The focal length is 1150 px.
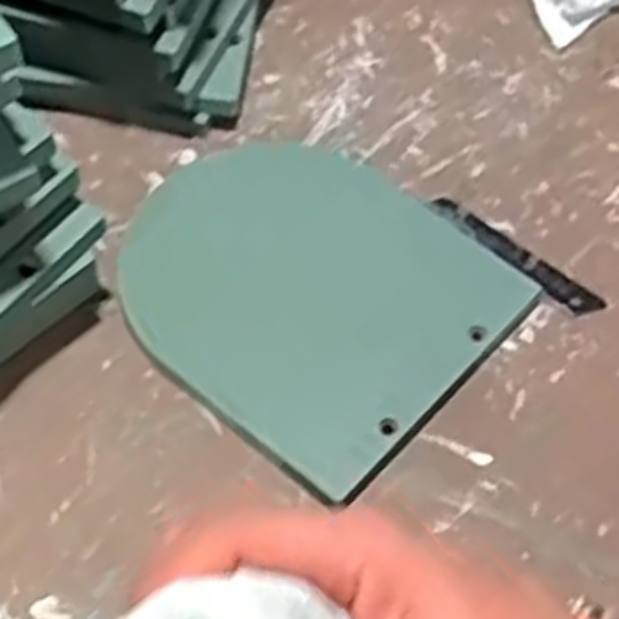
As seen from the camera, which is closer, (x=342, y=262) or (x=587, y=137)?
(x=342, y=262)

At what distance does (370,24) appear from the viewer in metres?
0.67

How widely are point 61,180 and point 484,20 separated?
0.30m

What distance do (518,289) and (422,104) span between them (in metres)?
0.13

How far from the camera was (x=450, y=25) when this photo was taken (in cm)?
66.7

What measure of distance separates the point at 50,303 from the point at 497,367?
0.21 meters

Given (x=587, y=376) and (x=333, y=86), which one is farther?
(x=333, y=86)

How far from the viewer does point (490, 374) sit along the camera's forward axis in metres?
0.54

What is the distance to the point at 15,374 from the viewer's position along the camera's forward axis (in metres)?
0.53

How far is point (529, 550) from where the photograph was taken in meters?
0.49

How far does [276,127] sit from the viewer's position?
24.46 inches

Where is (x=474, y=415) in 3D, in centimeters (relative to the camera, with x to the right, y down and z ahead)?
(7.5, 4.8, 52.5)

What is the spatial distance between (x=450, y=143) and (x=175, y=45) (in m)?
0.15

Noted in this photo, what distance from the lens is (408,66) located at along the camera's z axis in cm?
64.9

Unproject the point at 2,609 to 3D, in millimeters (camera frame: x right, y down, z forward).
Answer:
(-127, 124, 467)

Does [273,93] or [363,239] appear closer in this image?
[363,239]

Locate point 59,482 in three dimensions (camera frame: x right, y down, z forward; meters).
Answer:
(-0.110, 0.076, 0.501)

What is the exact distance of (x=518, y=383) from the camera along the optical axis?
0.54 meters

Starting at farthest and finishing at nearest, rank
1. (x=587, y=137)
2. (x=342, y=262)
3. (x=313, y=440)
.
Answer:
(x=587, y=137) > (x=342, y=262) > (x=313, y=440)

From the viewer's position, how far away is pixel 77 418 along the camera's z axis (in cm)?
51.8

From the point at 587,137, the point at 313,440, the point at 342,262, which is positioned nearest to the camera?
the point at 313,440

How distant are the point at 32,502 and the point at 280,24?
0.32 metres

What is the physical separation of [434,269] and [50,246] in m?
0.18
